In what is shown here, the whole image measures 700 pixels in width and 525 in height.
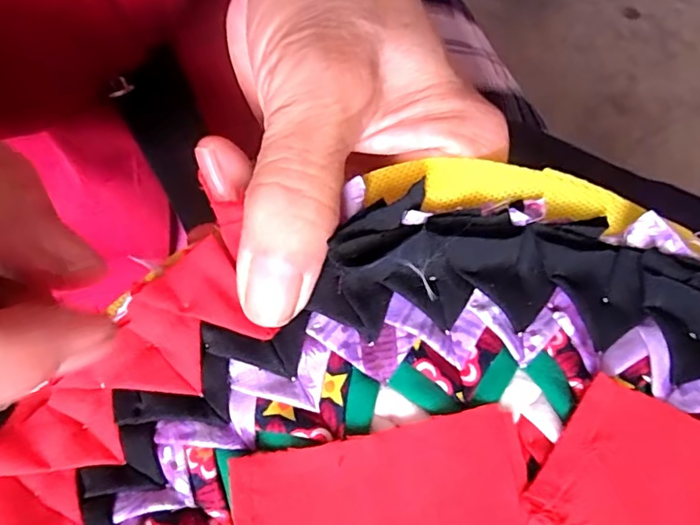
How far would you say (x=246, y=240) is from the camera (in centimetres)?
13.4

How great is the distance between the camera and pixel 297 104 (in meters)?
0.130

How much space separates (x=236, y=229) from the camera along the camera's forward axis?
145 millimetres

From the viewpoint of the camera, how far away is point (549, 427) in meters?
0.131

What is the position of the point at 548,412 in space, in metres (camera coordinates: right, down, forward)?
(0.053, 0.040, 0.133)

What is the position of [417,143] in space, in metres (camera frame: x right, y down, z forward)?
(0.019, -0.032, 0.147)

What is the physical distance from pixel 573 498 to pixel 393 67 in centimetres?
11.9

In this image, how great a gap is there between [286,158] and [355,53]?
1.25 inches

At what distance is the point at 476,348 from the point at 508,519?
43 millimetres

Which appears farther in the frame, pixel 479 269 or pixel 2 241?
pixel 479 269

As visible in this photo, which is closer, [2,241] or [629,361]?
[2,241]

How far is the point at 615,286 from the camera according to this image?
0.473ft

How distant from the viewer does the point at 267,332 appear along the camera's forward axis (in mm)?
137

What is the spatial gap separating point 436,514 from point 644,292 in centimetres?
8.4

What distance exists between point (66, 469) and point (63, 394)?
20 millimetres

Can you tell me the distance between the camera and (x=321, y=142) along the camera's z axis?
5.11 inches

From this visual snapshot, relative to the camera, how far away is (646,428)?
12.8 centimetres

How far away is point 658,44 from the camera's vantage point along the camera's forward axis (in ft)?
5.002

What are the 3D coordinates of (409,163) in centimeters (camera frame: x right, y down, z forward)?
(1.6, -2.6, 14.7)

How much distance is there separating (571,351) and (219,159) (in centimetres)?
11.1
